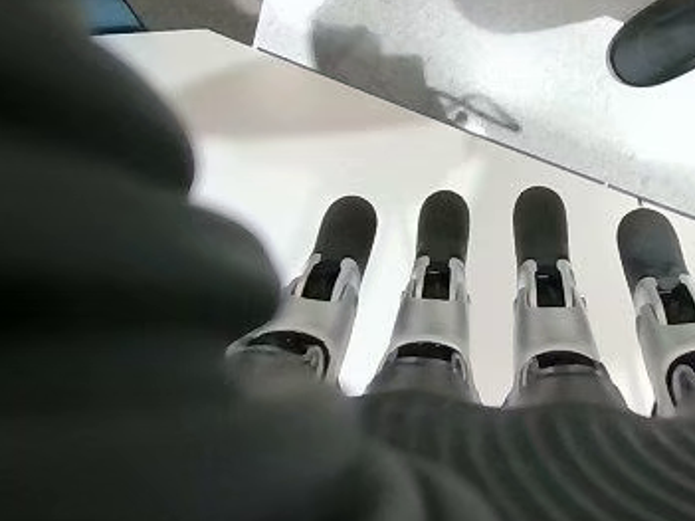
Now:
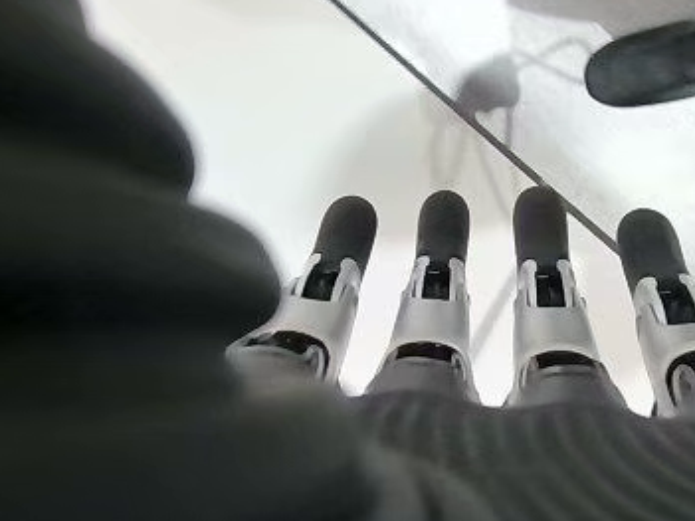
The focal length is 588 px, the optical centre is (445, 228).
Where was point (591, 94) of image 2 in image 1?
[620, 79]
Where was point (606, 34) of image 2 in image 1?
[617, 21]
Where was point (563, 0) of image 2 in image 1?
[563, 3]
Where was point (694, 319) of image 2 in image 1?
on the gripper
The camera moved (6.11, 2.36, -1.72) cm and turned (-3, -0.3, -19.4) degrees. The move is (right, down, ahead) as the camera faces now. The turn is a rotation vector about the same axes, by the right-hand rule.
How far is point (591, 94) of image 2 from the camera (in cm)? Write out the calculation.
Match in image 1: (620, 79)
Lens distortion: small
Corrected for the turn = (620, 79) rotated by (3, 0.3, 19.4) degrees = (671, 115)
Parallax in x = 671 - 591 = 80 px
Pixels from centre = 671 - 445 = 226 px
Depth = (focal length * move right - pixels from centre * move ahead) / parallax = (588 * 6.11 - 226 * (-1.72)) / 80 = (3592.68 - (-388.72)) / 80 = 3981.4 / 80 = 49.8 cm
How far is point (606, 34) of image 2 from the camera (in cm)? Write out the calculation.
Match in image 1: (617, 21)
Lens distortion: small
Corrected for the turn = (617, 21) rotated by (3, 0.3, 19.4) degrees = (689, 57)
Parallax in x = 689 - 606 = 83 px
Pixels from centre = 689 - 445 = 244 px
Depth = (focal length * move right - pixels from centre * move ahead) / parallax = (588 * 6.11 - 244 * (-1.72)) / 83 = (3592.68 - (-419.68)) / 83 = 4012.36 / 83 = 48.3 cm
